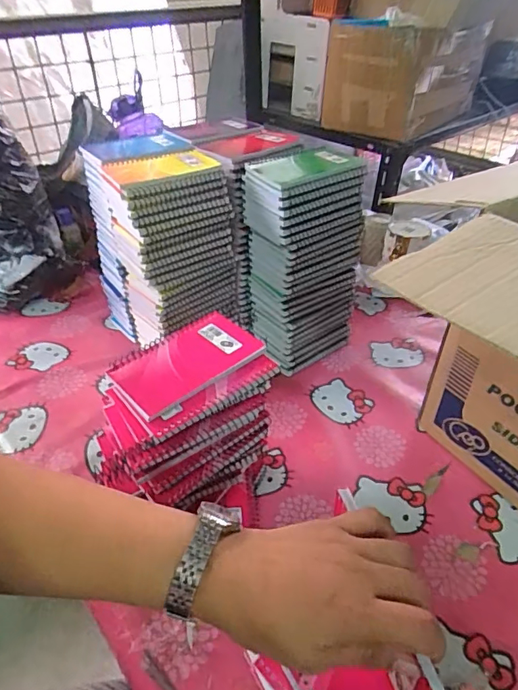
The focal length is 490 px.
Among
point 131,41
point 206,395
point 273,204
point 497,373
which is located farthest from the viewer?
point 131,41

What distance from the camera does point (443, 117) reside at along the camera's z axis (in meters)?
1.149

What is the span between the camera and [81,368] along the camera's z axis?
28.44 inches

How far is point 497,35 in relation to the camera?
1.192 m

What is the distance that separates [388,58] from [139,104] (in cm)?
54.6

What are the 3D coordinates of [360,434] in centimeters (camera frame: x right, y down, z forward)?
(13.1, 11.6, 63.0)

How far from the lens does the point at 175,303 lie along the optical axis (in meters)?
0.654

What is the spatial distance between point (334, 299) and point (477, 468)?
0.292 meters

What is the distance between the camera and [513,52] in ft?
4.220

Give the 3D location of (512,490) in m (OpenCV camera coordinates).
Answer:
(0.286, 0.164, 0.550)

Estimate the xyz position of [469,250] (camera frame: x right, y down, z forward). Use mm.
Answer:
(176, -79, 407)

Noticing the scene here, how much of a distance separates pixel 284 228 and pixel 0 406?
1.466ft

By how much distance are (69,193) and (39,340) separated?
35.0 cm

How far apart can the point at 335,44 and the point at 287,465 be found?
2.968ft

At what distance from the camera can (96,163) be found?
62.5 cm

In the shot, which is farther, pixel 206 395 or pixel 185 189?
pixel 185 189

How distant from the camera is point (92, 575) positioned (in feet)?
0.935

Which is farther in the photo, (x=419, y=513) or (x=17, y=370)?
(x=17, y=370)

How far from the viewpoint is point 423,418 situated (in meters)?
0.616

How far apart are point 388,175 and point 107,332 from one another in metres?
0.758

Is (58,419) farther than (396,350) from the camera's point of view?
No

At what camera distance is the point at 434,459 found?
0.594 metres

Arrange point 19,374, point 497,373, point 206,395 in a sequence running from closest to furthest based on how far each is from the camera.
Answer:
point 206,395 < point 497,373 < point 19,374
